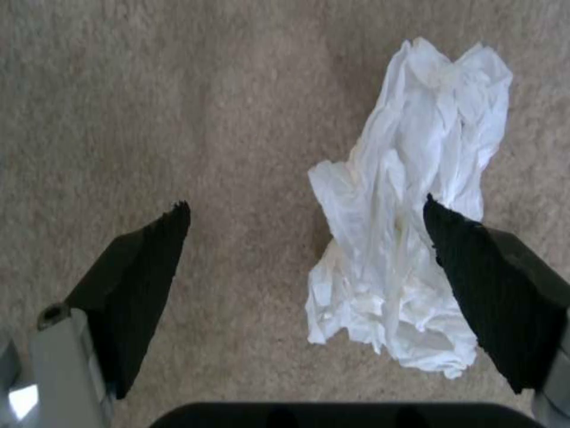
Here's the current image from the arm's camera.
- How far does the camera sit from the surface at (424, 276)? I need it in centimetres.
- 12.5 centimeters
- How far from the surface at (424, 276) is the surface at (268, 263)? I need it in centimetres.
- 7.0 centimeters
- What's the depth of the surface at (222, 204) in this frame? I need it in centimetres.
- 13.4 centimeters
- What distance separates the surface at (247, 246) from the surface at (312, 76)? I need it in centimetres.
- 6.5 centimeters
- Tell me how far it is between the surface at (487, 388) and the surface at (222, 204). I need it in centimetres.
- 15.7 centimeters
- Compare the depth of the surface at (487, 388) and the surface at (480, 161). Which is farther?
- the surface at (487, 388)
- In this picture, how far from the camera is the surface at (312, 76)? I need it in centimetres.
- 12.3 centimeters
- Check whether the distance from the camera to the surface at (268, 263) exceeds 34 centimeters.
- no
